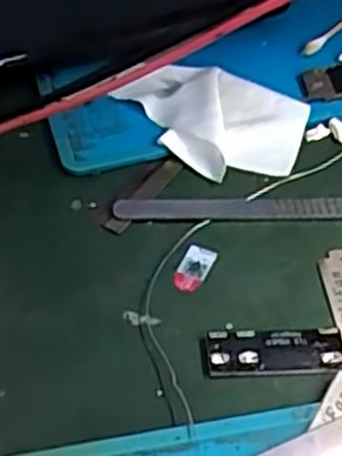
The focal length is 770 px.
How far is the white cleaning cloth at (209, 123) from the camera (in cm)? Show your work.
Endpoints: (109, 92), (292, 167)
Actual span ≈ 8.3 cm
Span in pixels = √((292 - 109)² + (167 - 92)²) = 198 px
Distance = focal length · actual span / span in pixels = 770 · 8.3 / 198 = 32.3 cm
